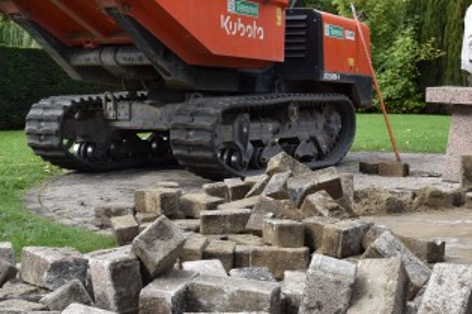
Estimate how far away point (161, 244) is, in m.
3.596
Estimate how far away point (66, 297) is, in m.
3.346
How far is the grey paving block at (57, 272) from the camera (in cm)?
382.6
